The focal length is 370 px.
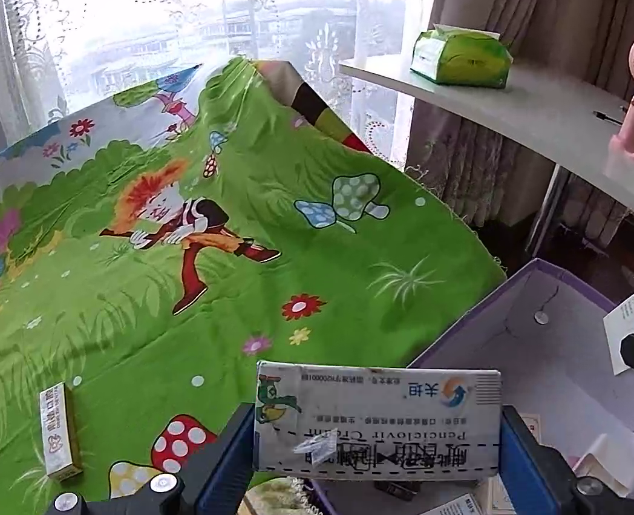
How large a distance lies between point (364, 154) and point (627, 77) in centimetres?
115.2

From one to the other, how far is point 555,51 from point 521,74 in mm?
360

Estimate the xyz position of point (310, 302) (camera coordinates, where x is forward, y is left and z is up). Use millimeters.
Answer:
(310, 5, -37)

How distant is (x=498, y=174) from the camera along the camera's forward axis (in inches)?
42.94

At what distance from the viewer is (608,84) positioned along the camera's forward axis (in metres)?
0.875

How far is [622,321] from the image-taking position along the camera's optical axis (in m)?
0.159

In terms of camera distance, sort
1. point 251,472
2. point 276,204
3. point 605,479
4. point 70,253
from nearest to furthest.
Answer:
1. point 251,472
2. point 605,479
3. point 276,204
4. point 70,253

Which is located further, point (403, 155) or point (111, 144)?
point (403, 155)

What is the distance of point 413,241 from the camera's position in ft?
1.155

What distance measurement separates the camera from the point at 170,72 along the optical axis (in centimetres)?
58.0

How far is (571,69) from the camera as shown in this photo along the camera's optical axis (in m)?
0.829

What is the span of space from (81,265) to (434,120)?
847 mm

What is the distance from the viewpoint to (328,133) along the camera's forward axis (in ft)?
1.286

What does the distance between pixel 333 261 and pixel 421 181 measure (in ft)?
2.498

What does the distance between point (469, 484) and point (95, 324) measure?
37.3 cm

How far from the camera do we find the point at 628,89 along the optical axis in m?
0.817

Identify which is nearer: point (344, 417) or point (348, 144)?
point (344, 417)

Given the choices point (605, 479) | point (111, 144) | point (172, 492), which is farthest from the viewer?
point (111, 144)

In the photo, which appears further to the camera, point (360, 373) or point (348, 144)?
point (348, 144)

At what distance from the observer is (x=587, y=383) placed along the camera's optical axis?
0.316 m

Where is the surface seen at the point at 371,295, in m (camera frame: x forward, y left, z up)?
(0.310, -0.045, -0.031)

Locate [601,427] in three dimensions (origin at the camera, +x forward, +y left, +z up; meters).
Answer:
(0.285, -0.304, -0.177)

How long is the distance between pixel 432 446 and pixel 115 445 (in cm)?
24.4
